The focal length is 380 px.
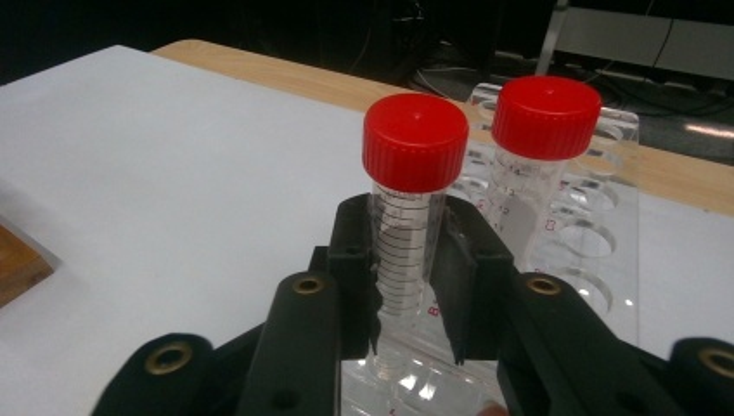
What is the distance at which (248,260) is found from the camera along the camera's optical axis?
0.691 feet

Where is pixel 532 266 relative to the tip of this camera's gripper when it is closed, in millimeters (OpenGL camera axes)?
(44, -12, -7)

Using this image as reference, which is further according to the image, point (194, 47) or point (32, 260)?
point (194, 47)

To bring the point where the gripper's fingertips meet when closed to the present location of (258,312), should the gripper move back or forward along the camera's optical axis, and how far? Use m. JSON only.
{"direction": "forward", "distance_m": 0.074}

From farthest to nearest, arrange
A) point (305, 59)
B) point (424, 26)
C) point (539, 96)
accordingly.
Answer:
point (424, 26) → point (305, 59) → point (539, 96)

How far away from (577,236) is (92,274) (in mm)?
237

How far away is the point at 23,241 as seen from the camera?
20.3 centimetres

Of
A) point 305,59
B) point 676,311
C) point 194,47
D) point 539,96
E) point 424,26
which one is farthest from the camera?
point 424,26

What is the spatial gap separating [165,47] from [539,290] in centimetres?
57.8

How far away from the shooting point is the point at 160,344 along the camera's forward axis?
2.31 inches

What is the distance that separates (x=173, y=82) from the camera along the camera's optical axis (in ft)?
1.244

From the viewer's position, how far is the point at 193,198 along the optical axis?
249 millimetres

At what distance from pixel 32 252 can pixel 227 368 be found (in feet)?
0.674

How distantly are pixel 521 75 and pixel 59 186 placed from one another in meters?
1.878

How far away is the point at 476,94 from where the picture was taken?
19.6 cm

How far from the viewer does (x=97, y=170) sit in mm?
273

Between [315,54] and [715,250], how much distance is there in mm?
1455

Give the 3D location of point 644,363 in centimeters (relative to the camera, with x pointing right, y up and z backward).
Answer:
(4.7, -2.6, -6.3)

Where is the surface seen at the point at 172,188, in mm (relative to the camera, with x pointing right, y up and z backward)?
(-133, 13, -258)

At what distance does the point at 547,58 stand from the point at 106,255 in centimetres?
152.8

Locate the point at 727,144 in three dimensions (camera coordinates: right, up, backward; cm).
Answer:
(127.2, 22.0, -131.7)

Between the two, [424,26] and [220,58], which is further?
[424,26]

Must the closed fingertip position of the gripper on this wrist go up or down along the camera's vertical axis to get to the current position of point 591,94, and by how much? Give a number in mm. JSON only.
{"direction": "up", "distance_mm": 31}

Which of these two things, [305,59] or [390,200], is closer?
[390,200]

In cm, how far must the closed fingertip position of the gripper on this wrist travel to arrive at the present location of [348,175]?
15.5

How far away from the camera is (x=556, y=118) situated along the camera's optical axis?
0.075 m

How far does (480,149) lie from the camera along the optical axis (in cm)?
17.0
